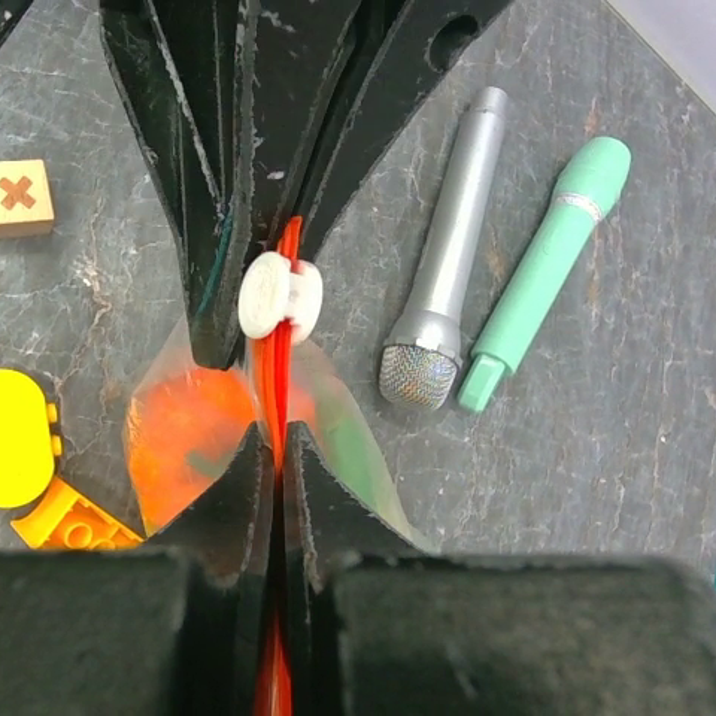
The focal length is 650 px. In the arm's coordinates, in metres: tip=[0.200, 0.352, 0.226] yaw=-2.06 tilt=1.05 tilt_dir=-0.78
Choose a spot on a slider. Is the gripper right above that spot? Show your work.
Slider: pixel (279, 294)
Going straight down, the gripper lands at: (105, 425)
Offset right in the image ≈ -0.016 m (measured in the arm's xy plane; from this camera angle, the point appears right of the landing spot)
Offset up in the image ≈ 0.024 m
Image right, in the arm's axes = (cos(yaw), sin(yaw)) = (cos(-2.06), sin(-2.06)) = (-0.470, -0.883)
Image up, in the arm's axes = (-sin(yaw), cos(yaw)) = (0.883, -0.470)
Move = offset right · image right + offset up · image up = -0.016 · (-0.470, -0.883) + 0.024 · (0.883, -0.470) = (0.029, 0.003) m
New position = tip + move = (0.200, 0.352) + (0.029, 0.003) = (0.229, 0.355) m
Distance to move = √(0.029² + 0.003²) = 0.029 m
Lined up (within 0.02 m)? 0.029 ≥ 0.02, so no
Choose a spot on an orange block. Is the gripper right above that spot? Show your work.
Orange block: pixel (69, 522)
Going straight down, the gripper lands at: (105, 425)
Offset right in the image ≈ -0.021 m
Offset up in the image ≈ -0.046 m
Image right, in the arm's axes = (cos(yaw), sin(yaw)) = (cos(-2.06), sin(-2.06)) = (-0.470, -0.883)
Image up, in the arm's axes = (-sin(yaw), cos(yaw)) = (0.883, -0.470)
Move = offset right · image right + offset up · image up = -0.021 · (-0.470, -0.883) + (-0.046) · (0.883, -0.470) = (-0.031, 0.040) m
New position = tip + move = (0.200, 0.352) + (-0.031, 0.040) = (0.169, 0.392) m
Distance to move = √((-0.031)² + 0.040²) = 0.051 m
Lined up (within 0.02 m)? 0.051 ≥ 0.02, so no
